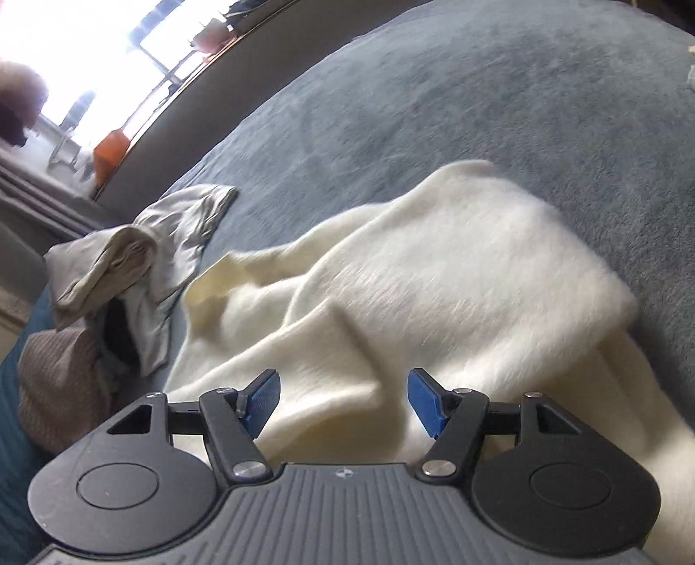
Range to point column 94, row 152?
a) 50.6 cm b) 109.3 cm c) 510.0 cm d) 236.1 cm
b
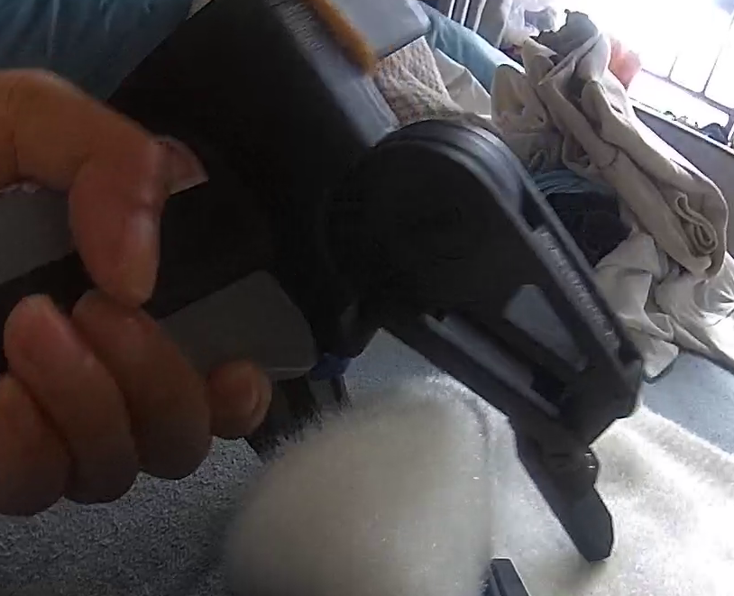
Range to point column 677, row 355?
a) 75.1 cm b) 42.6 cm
b
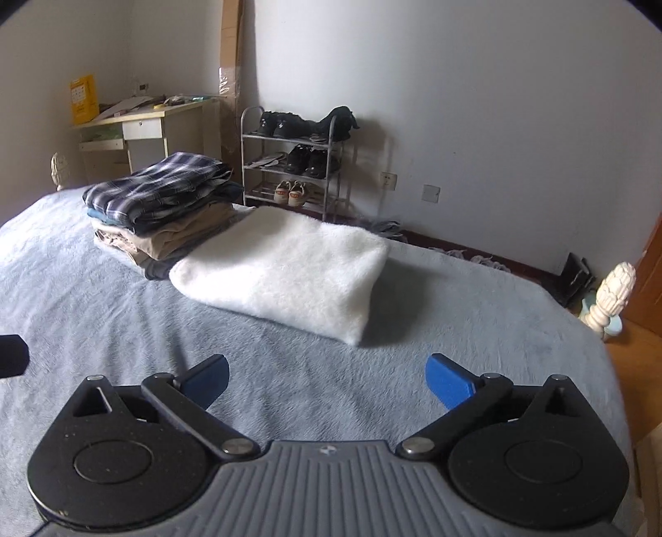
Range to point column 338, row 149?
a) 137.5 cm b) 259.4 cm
a
